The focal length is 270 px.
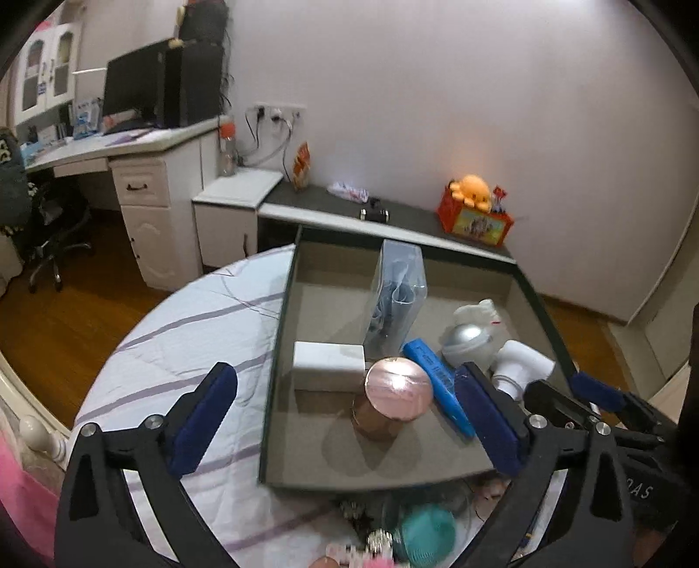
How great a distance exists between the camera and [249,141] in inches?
43.44

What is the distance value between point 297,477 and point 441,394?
12.7cm

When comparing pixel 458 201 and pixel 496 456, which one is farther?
pixel 458 201

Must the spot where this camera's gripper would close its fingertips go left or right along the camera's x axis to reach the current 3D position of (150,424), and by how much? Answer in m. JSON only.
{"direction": "left", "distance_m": 0.059}

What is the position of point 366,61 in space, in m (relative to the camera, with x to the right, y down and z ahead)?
(0.100, -0.957, 0.842)

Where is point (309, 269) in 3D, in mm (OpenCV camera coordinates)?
(-36, -19, 287)

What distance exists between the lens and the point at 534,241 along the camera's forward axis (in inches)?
51.96

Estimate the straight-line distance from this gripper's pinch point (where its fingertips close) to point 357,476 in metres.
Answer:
0.097

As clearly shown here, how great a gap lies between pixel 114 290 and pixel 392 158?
154.6 centimetres

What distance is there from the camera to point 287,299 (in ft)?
0.648

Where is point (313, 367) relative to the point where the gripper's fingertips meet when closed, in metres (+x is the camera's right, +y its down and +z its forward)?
(-0.019, 0.018, 0.040)

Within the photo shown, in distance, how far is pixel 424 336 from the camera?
255mm

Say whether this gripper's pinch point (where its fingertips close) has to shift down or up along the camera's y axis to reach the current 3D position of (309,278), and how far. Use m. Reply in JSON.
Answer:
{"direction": "up", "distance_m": 0.044}

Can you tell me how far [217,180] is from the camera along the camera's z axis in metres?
1.065

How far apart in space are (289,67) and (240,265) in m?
1.114

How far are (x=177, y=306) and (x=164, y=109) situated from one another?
100.9cm

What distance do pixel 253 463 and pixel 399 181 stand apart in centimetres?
128.3

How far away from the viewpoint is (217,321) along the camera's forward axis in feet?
0.735

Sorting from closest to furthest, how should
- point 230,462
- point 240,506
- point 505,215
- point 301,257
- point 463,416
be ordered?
point 240,506 < point 230,462 < point 463,416 < point 301,257 < point 505,215

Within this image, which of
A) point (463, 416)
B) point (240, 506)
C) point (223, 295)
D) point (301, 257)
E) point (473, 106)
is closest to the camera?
point (240, 506)

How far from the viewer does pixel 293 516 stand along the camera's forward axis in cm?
12.2

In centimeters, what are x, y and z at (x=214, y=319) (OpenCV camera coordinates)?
(-11.7, 2.9, 22.5)

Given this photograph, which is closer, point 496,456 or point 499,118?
point 496,456

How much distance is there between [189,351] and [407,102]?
1220 millimetres

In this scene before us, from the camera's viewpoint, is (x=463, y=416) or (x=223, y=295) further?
(x=223, y=295)

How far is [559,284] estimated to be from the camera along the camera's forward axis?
1.496 m

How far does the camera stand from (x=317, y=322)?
24.6cm
